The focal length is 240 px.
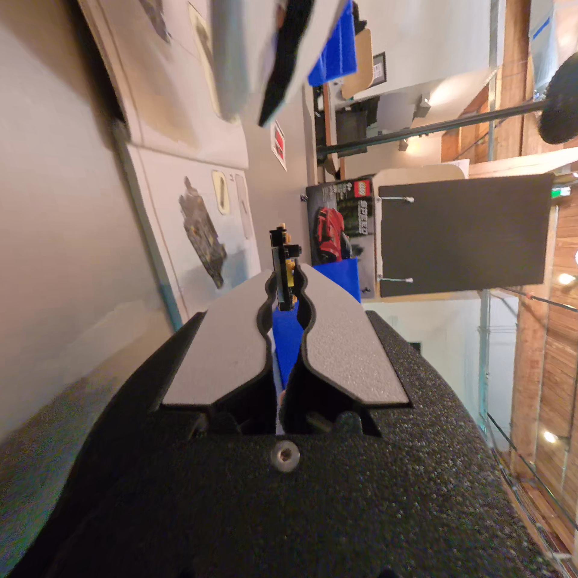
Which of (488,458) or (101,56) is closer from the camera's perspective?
(488,458)

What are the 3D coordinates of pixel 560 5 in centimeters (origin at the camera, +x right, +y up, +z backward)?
(248.7, 259.7, -222.0)

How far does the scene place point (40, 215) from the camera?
0.078 m

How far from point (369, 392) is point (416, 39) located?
5.638 m

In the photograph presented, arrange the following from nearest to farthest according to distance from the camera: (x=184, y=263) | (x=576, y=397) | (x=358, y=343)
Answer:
(x=358, y=343)
(x=184, y=263)
(x=576, y=397)

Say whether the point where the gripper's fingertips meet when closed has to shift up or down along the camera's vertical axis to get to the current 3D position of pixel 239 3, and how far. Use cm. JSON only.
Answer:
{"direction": "up", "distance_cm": 9.9}

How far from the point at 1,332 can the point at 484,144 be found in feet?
20.733

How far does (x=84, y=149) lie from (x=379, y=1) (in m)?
5.854

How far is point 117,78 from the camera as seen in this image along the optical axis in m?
0.100

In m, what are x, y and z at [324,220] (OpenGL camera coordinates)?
(0.080, 0.152, -0.541)

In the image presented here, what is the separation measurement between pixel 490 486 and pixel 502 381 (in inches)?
228.31

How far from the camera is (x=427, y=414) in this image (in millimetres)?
60

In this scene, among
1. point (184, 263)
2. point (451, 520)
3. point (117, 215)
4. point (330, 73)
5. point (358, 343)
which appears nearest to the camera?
point (451, 520)

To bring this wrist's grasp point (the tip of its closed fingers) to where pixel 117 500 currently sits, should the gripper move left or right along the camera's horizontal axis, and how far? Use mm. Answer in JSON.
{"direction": "left", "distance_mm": 30}

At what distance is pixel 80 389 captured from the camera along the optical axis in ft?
0.286

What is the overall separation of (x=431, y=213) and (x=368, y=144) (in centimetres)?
110.6

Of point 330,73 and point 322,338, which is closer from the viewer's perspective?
point 322,338

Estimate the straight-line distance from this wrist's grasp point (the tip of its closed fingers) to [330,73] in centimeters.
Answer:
41.6

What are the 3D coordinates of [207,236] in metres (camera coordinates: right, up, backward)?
(-0.055, 0.036, -0.165)

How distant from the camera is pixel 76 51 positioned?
90 mm

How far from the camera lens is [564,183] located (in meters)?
2.707

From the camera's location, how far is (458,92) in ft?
13.478

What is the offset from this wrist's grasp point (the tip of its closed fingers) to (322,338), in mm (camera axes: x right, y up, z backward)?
(13, -27, 61)

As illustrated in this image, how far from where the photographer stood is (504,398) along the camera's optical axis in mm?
4268

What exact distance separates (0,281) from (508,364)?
5.787m

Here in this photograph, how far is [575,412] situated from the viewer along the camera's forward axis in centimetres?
320.4

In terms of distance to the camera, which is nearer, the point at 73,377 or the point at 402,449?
the point at 402,449
